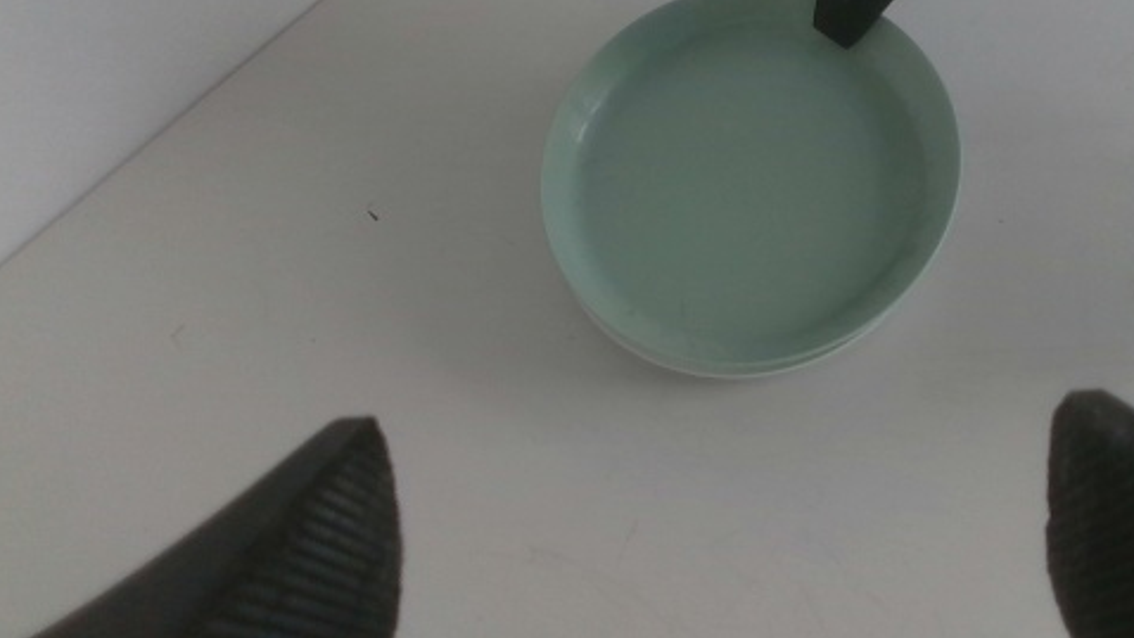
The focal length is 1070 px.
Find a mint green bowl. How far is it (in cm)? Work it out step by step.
Location: (750, 164)
Edge pixels: (563, 271), (940, 82)
Span in pixels = √((940 − 563)² + (271 − 82)²) = 422 px
Physical span ≈ 19.8 cm
Depth = focal length × physical span ÷ span in pixels = 1070 × 19.8 ÷ 422 = 50.2 cm
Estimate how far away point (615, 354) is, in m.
0.520
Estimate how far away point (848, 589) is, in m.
0.449
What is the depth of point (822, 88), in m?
0.548
